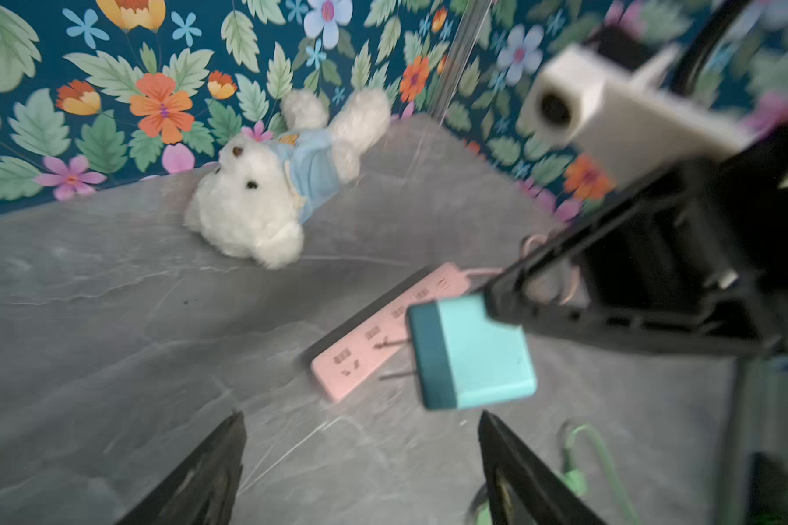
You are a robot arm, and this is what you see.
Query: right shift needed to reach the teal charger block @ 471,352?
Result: Yes
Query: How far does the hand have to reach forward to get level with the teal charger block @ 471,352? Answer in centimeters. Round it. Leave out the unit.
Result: 3
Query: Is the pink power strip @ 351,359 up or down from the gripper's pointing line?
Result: down
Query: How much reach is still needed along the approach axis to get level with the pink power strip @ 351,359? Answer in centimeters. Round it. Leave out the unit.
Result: 16
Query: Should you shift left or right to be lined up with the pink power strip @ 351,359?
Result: left
